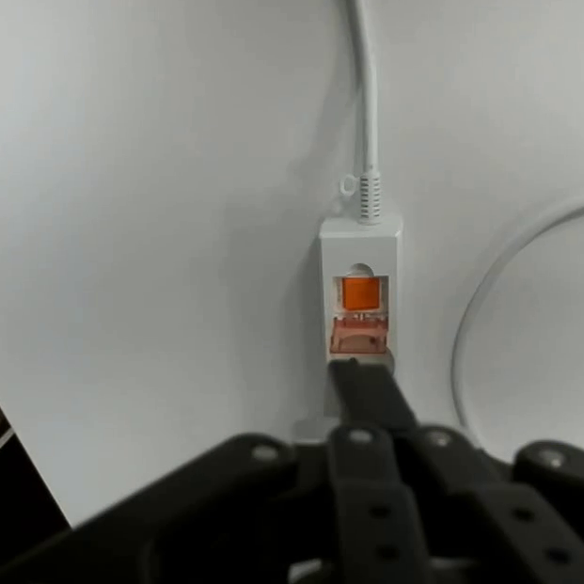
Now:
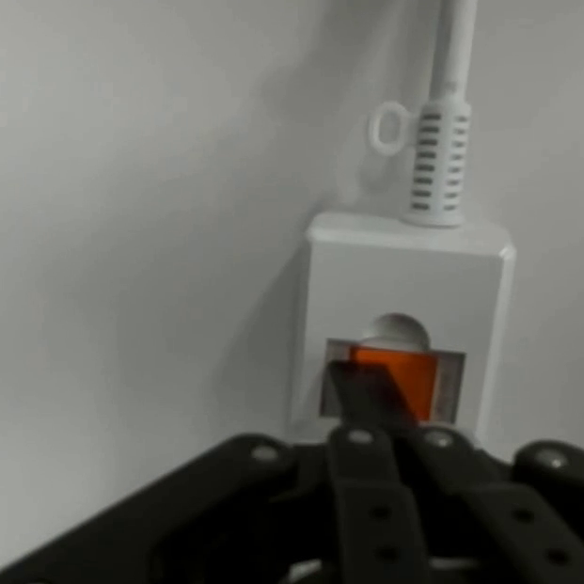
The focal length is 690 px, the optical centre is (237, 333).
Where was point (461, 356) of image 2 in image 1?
[386, 277]
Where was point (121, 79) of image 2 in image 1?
[225, 169]
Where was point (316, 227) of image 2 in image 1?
[322, 231]
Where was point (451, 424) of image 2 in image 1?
[387, 305]
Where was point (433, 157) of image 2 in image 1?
[367, 196]
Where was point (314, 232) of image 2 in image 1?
[321, 234]
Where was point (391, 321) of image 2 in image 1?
[357, 266]
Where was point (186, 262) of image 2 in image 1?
[264, 248]
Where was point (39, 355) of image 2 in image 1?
[195, 301]
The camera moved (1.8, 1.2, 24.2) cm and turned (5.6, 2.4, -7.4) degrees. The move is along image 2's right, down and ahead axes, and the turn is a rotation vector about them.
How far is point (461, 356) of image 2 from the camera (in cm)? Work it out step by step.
Same point in image 1: (386, 277)
Lens distortion: small
With the camera's turn undone = (386, 277) rotated by (-5.6, -2.4, 7.4) degrees = (357, 362)
Disparity in x = 357 - 461 = -104 px
Pixels from centre = 357 - 237 = 120 px
Depth = (focal length · move right - pixels from centre · move ahead) / disparity = (690 · 1.8 - 120 · 24.2) / (-104) = (1242 - 2904) / (-104) = -1662 / (-104) = 16.0 cm
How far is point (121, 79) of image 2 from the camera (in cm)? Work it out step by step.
Same point in image 1: (225, 169)
Lens distortion: small
With the camera's turn undone = (225, 169) rotated by (-5.6, -2.4, 7.4) degrees = (213, 237)
Disparity in y = 237 - 79 = 158 px
Pixels from centre = 237 - 333 = -96 px
Depth = (focal length · move down - pixels from centre · move ahead) / disparity = (690 · 1.2 - (-96) · 24.2) / 158 = (828 - (-2323.2)) / 158 = 3151.2 / 158 = 19.9 cm
